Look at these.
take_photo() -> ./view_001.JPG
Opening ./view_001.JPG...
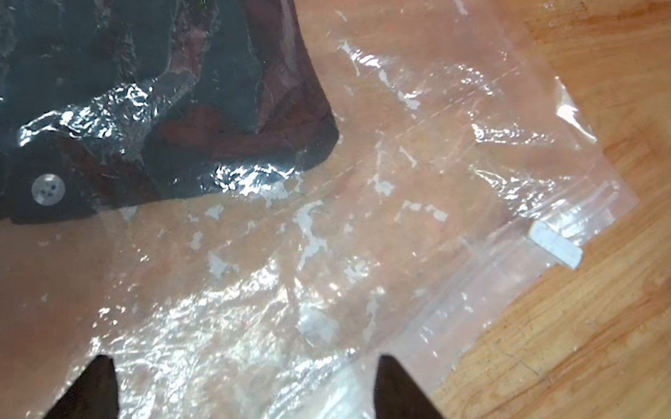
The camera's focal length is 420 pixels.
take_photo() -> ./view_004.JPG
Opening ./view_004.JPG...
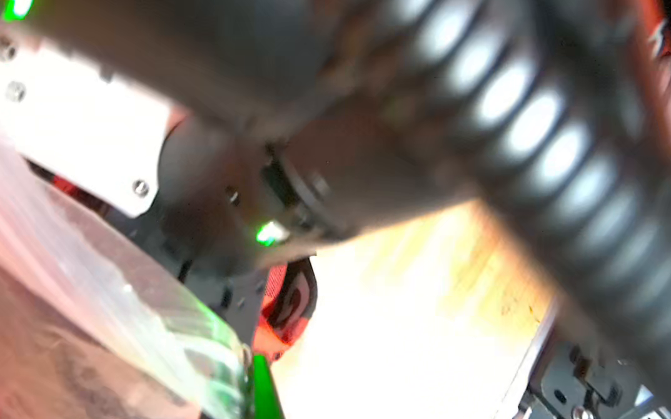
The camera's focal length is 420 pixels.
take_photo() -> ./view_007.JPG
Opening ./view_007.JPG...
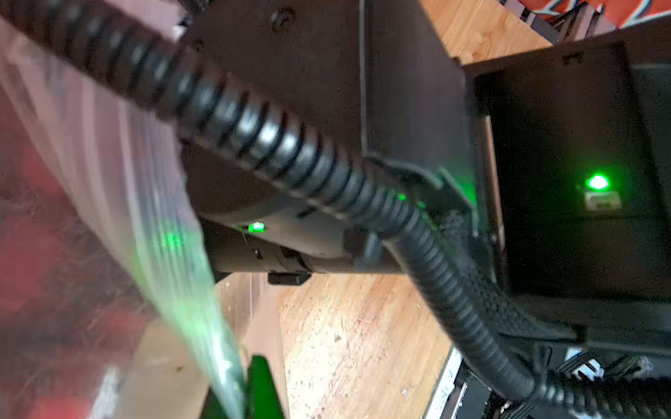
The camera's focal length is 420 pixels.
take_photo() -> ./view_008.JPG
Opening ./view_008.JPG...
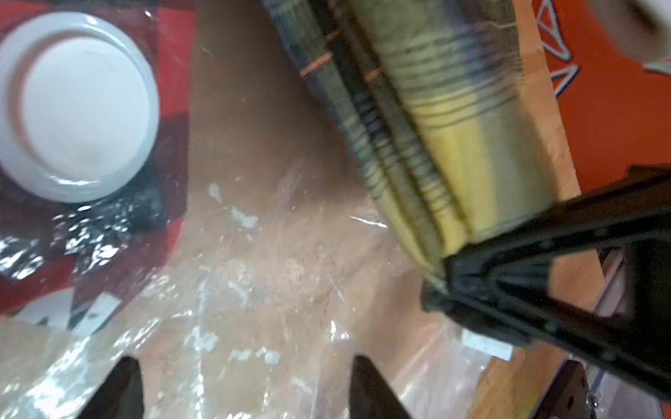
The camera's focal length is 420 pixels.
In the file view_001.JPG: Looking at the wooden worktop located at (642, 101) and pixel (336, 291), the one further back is the wooden worktop located at (642, 101).
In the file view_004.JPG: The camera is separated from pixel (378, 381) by 33.0 cm.
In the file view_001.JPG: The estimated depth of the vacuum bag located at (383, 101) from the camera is 25.7 cm.
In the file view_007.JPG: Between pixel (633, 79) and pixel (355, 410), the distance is 26.9 cm.
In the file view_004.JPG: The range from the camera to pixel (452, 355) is 35.8 cm.
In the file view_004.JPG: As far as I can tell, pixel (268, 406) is 8.2 cm from the camera.
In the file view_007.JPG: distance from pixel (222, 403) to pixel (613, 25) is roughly 61.0 cm
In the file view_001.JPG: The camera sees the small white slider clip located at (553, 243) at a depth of 31.6 cm.
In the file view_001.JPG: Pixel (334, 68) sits 24.0 cm from the camera.
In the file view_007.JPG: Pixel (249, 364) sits 9.3 cm from the camera.
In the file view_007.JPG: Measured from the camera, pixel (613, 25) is 53.7 cm away.
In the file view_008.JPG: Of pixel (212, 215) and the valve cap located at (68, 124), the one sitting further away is pixel (212, 215).
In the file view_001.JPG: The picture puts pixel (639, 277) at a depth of 35.5 cm.
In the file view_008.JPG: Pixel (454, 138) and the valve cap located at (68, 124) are 12.3 cm apart.
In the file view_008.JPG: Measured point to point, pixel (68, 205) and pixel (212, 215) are 8.5 cm apart.
